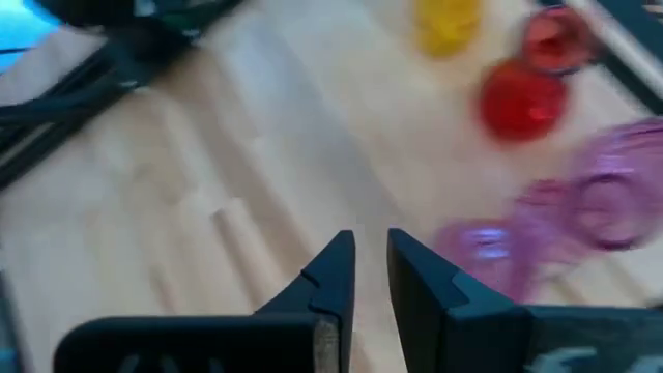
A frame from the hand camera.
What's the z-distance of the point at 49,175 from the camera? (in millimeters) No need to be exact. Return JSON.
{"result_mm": 471}

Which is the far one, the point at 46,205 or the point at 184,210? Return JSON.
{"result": "point at 46,205"}

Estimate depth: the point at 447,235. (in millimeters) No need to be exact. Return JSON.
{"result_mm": 280}

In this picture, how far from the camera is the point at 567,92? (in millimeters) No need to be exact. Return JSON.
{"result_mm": 223}

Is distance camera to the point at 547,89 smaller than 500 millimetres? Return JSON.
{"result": true}

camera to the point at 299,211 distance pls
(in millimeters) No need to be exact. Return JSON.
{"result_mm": 365}

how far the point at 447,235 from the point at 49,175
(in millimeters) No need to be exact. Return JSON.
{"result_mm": 538}

